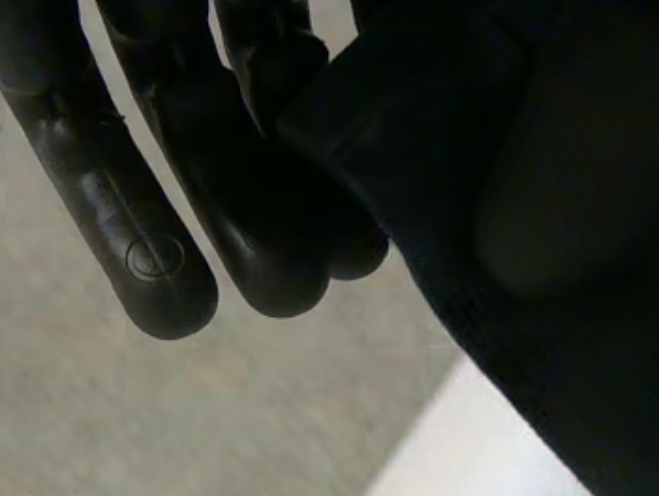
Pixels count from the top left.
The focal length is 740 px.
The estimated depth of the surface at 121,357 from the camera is 55.3 cm.
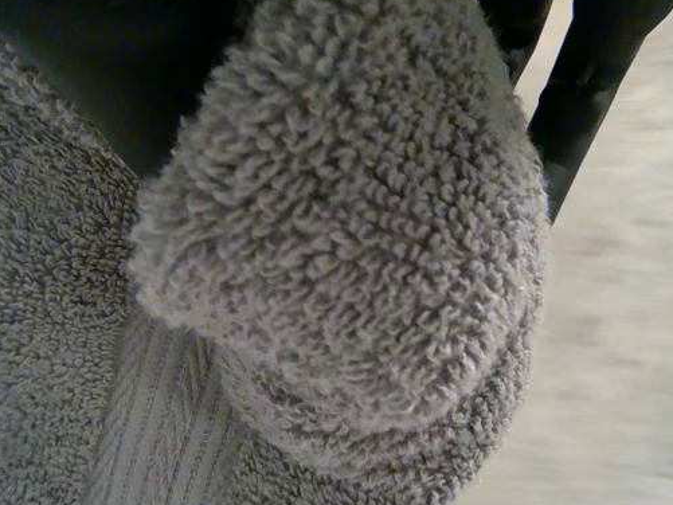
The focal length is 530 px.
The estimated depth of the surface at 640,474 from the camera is 43.2 cm.
